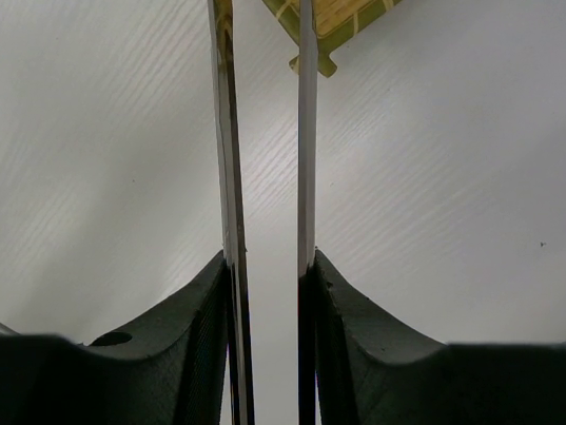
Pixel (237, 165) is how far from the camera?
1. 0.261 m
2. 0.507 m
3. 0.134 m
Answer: 1
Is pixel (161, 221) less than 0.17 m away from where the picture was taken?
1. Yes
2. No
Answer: 2
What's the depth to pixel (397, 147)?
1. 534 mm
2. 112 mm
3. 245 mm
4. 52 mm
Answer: 3
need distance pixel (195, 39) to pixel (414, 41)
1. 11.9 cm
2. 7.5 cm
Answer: 1
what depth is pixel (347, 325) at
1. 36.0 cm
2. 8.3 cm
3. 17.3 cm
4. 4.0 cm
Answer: 2
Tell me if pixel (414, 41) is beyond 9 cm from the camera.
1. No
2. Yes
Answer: 2
